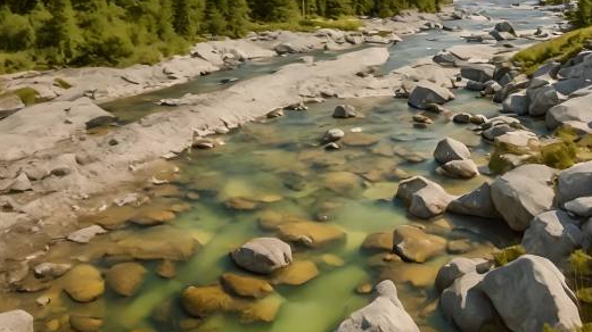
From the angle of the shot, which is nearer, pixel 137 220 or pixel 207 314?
pixel 207 314

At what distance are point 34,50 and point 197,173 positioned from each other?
1041 inches

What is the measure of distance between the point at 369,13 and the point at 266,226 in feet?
233

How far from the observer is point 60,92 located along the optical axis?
28.9 m

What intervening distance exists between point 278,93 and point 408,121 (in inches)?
313

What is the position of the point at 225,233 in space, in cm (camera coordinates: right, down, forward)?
(-173, 168, 1184)

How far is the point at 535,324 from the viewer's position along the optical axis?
21.6ft

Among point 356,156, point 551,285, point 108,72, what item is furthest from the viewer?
point 108,72

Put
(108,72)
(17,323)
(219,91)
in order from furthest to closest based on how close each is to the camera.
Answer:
(108,72) > (219,91) > (17,323)

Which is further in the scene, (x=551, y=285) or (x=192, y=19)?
(x=192, y=19)

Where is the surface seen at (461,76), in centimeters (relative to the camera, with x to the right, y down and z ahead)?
(1065, -574, 2971)

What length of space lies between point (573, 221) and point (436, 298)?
2958 millimetres

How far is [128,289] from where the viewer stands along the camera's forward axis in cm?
975

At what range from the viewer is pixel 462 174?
46.0ft

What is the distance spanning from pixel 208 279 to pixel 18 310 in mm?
3345

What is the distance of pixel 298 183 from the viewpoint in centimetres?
1472

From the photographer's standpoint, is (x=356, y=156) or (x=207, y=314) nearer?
(x=207, y=314)

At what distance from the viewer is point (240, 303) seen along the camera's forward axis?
909cm

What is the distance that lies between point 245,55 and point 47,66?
16.4 metres

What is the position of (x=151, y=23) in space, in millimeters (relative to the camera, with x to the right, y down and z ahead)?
(-12476, -12424, 41082)

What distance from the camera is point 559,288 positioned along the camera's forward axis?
22.3 feet

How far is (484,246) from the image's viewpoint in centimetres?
1021

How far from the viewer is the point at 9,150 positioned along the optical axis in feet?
57.8
